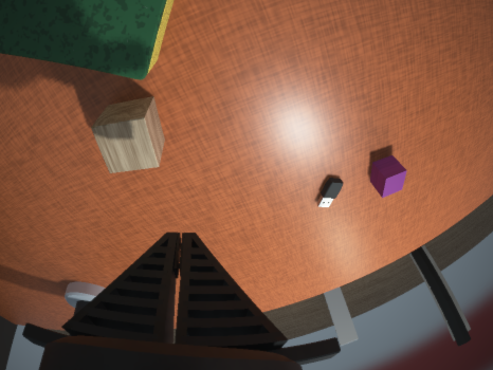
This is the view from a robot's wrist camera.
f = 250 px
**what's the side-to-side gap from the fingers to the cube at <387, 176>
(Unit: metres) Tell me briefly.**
The off-center distance of the cube at <387, 176> from the gripper centerline is 0.158 m right.

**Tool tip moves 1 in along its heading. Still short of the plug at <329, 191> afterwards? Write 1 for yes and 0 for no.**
1

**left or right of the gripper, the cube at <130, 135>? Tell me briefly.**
With respect to the fingers, the cube at <130, 135> is located on the left.

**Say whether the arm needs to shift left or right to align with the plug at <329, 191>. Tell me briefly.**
Relative to the end effector, the plug at <329, 191> falls on the right.

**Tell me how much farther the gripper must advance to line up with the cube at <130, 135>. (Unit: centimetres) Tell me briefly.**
Along the tool axis, the cube at <130, 135> sits beyond the tool tip by 4.4 cm.

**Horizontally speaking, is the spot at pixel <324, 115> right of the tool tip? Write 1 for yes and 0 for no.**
1

